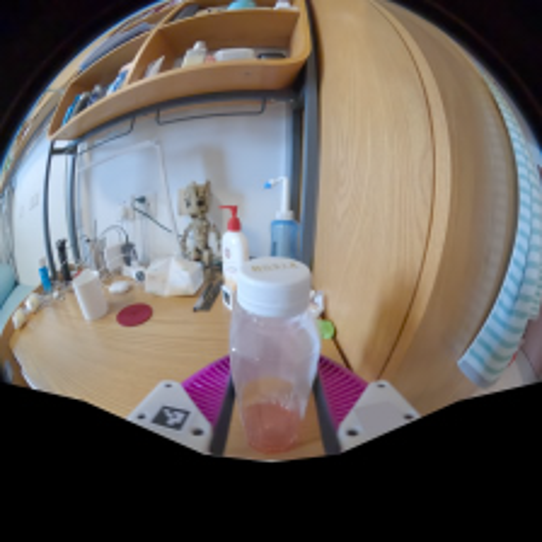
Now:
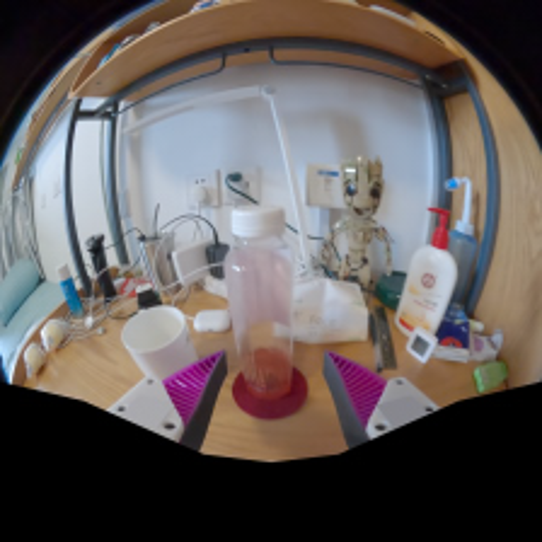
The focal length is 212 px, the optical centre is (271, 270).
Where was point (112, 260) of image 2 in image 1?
[70, 256]
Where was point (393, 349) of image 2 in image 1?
[214, 301]
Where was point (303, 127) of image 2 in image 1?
[182, 161]
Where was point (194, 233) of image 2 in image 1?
[119, 238]
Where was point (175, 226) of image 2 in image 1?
[106, 233]
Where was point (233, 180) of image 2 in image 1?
[139, 201]
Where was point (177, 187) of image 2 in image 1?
[110, 207]
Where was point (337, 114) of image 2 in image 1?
[205, 148]
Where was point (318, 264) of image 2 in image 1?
[182, 252]
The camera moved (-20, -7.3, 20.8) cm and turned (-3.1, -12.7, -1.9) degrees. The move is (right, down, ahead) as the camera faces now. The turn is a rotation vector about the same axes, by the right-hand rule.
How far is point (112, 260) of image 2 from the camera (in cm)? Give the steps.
In image 1: (70, 256)
Lens distortion: too large to triangulate
Depth ≈ 51.5 cm
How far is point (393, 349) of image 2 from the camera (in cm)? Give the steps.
In image 1: (214, 301)
Lens distortion: too large to triangulate
Depth ≈ 24.9 cm
